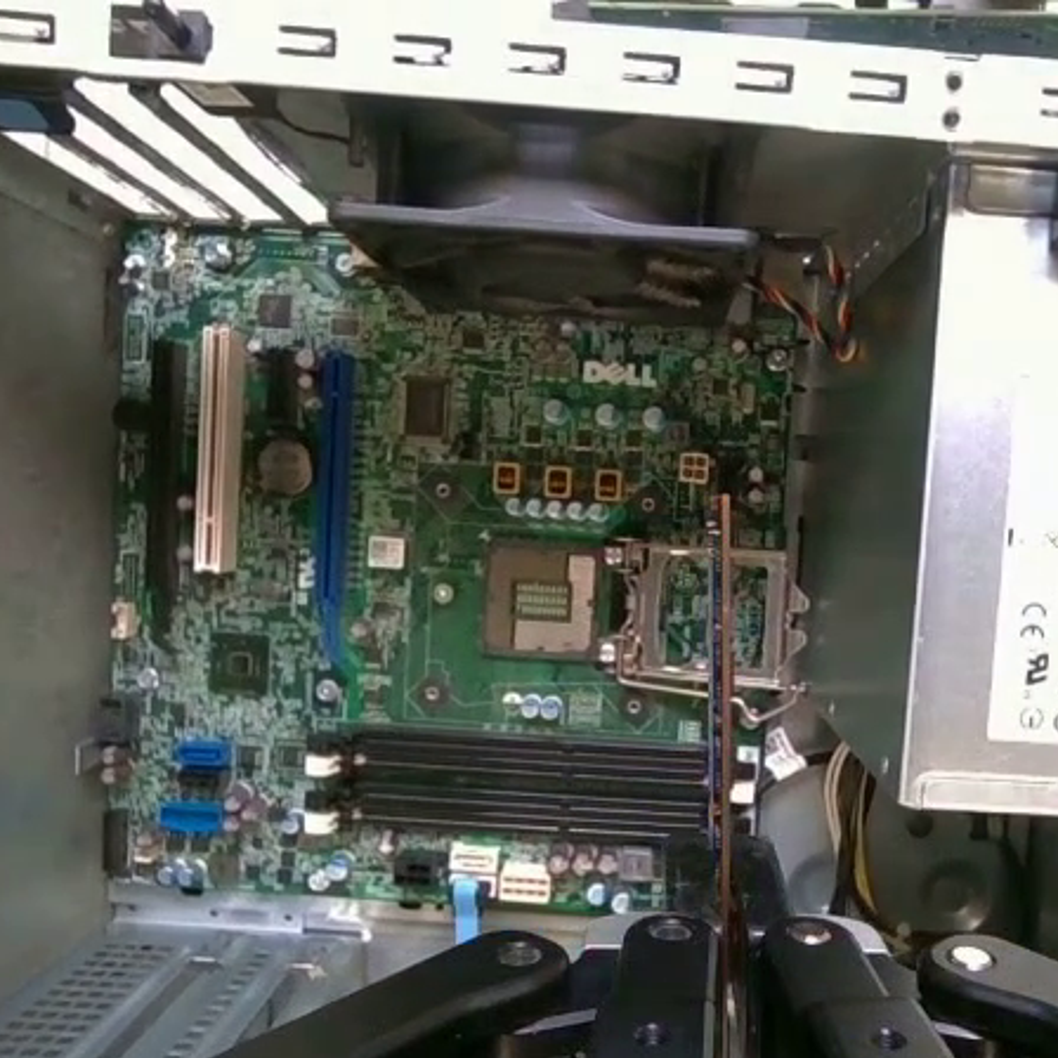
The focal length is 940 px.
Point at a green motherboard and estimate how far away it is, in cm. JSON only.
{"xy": [445, 506], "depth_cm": 34.1}
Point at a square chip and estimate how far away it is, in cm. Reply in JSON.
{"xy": [539, 584], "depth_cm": 34.3}
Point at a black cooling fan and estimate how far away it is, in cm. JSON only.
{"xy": [513, 211], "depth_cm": 19.6}
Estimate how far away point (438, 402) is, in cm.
33.8
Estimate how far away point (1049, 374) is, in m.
0.199
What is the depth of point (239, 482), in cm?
33.8
